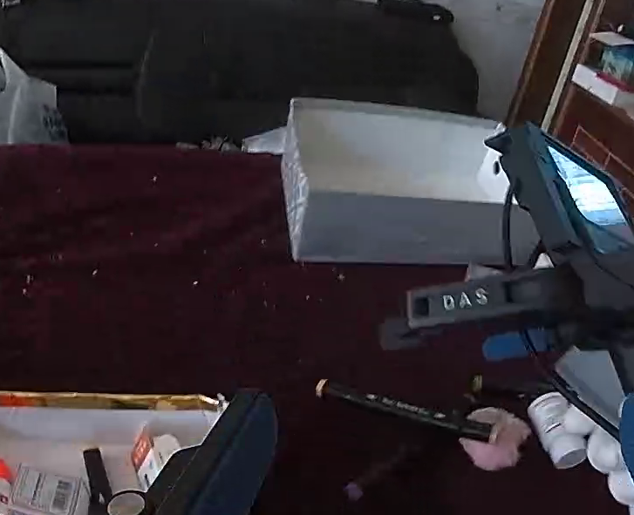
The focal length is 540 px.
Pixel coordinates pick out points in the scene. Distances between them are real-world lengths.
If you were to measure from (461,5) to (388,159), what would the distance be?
52.63 inches

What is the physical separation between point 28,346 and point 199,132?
1092 millimetres

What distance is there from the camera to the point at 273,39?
143.9 cm

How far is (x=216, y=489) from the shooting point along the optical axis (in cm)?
8.7

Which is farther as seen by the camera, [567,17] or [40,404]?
[567,17]

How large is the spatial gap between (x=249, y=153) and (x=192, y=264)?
26.5 cm

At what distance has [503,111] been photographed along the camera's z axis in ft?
6.479

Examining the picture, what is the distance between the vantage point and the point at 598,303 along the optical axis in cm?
19.4

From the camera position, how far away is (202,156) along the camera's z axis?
71.9 centimetres

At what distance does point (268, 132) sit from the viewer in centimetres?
145.1

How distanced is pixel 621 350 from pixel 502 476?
0.220 metres

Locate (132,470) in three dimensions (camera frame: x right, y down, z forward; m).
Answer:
(-0.133, 0.142, 0.333)

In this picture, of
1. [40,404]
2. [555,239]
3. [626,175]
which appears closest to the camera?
[555,239]

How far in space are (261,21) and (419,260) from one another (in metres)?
1.123

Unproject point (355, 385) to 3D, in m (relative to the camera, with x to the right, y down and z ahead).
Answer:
(0.030, 0.106, 0.433)

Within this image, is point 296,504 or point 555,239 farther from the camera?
point 296,504

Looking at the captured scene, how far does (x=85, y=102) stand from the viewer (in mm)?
1311

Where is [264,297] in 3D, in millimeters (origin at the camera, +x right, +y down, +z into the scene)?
(-50, 38, 509)

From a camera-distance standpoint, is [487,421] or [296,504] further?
[487,421]

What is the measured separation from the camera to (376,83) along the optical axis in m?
1.545

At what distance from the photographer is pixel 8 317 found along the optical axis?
425 mm

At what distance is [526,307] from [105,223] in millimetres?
483

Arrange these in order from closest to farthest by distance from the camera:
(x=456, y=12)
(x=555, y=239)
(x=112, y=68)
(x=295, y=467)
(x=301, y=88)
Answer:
(x=555, y=239)
(x=295, y=467)
(x=112, y=68)
(x=301, y=88)
(x=456, y=12)
